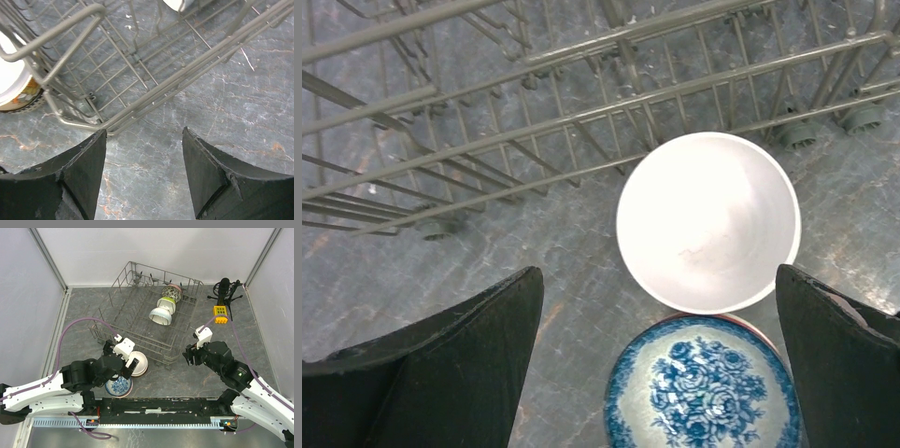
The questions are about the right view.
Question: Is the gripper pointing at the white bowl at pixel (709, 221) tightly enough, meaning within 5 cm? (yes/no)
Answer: No

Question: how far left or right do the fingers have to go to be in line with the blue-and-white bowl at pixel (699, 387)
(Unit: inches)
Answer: Right 1.1 in

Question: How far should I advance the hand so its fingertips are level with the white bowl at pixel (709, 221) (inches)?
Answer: 4.1 in

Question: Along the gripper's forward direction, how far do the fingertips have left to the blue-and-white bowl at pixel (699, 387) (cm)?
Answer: 1.2 cm

